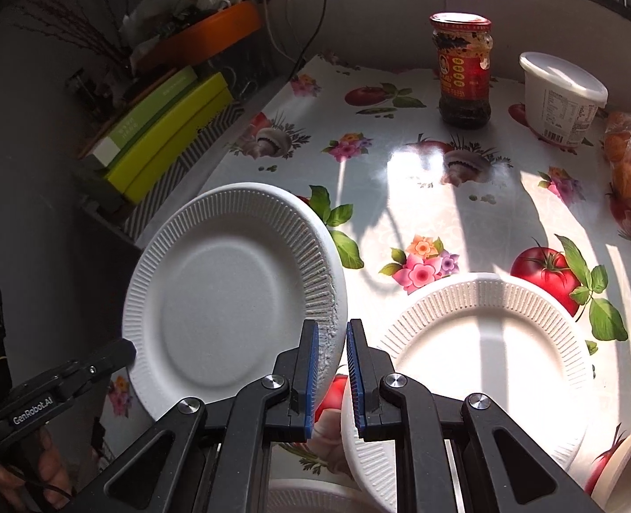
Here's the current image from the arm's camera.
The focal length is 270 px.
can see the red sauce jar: true
